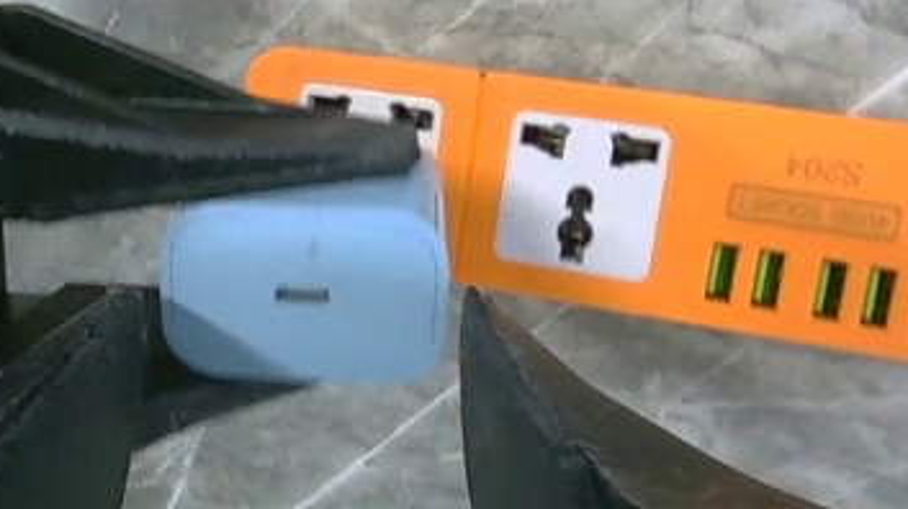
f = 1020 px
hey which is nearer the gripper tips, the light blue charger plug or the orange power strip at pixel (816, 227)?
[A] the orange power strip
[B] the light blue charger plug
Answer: [B]
